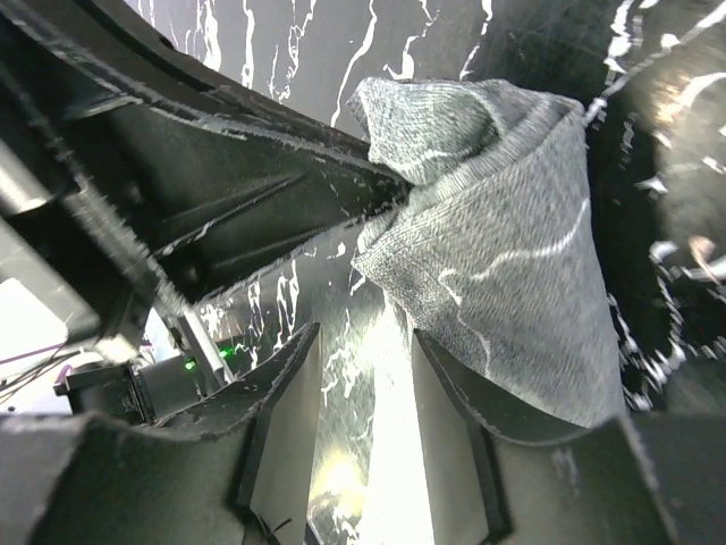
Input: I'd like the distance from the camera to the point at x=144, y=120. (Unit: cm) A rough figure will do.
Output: 11 cm from the camera.
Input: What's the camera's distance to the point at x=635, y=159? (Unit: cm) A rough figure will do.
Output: Estimated at 11 cm.
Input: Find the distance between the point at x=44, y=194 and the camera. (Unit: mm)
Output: Looks like 97 mm.
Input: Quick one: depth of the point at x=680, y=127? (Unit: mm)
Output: The camera is 100 mm from the point at x=680, y=127.
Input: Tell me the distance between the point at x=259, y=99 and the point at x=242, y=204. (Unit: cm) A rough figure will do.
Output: ~3 cm
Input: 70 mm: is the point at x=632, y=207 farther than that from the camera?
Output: yep
